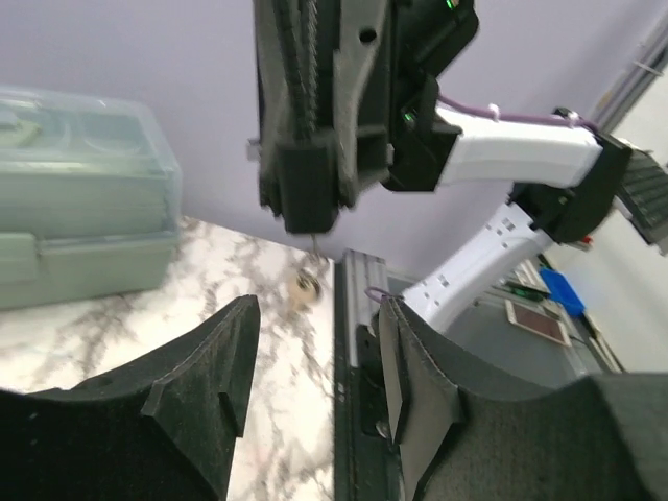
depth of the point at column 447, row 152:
33.2 cm
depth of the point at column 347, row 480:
50.5 cm
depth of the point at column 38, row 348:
48.7 cm
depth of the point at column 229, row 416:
10.6 cm
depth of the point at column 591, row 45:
62.0 cm
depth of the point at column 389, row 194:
79.1 cm
